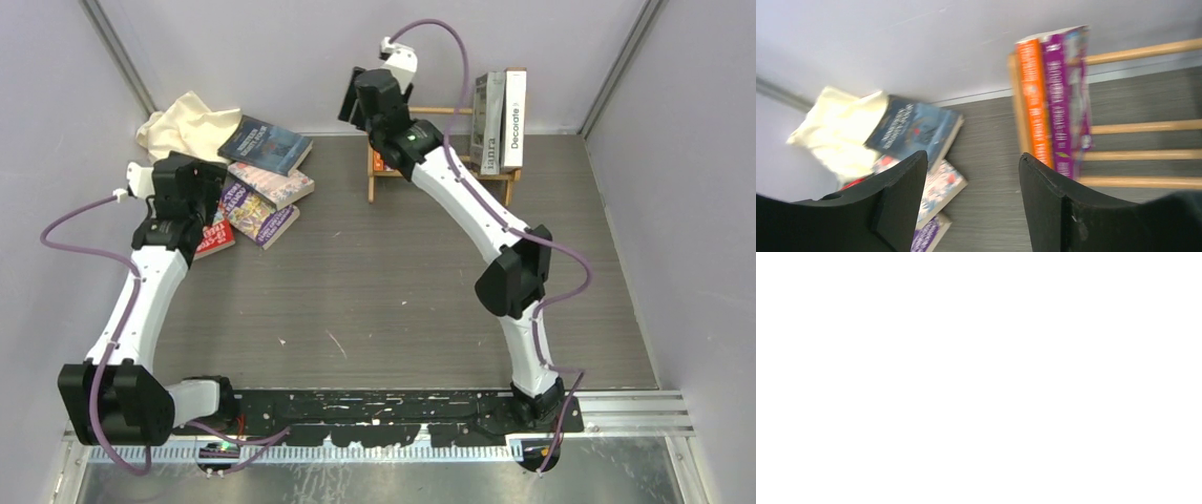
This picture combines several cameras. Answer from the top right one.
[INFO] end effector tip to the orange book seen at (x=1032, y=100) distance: 14.3 centimetres
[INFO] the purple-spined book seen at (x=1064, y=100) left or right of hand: right
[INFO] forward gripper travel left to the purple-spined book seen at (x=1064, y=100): 10.5 centimetres
